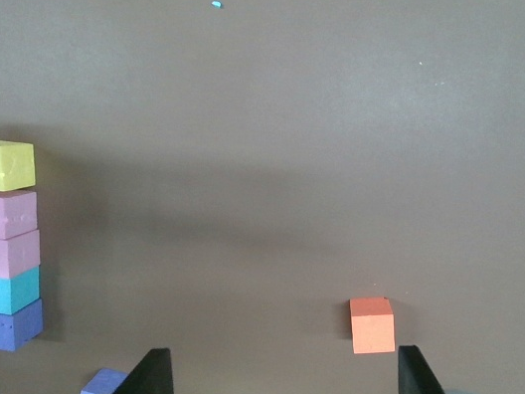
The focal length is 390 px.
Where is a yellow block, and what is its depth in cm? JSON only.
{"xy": [12, 157], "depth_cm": 53.8}
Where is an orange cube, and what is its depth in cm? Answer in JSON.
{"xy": [372, 313], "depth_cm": 55.6}
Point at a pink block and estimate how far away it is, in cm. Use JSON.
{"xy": [14, 255], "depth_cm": 56.2}
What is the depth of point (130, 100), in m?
0.552
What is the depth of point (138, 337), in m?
0.637
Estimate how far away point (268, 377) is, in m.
0.642
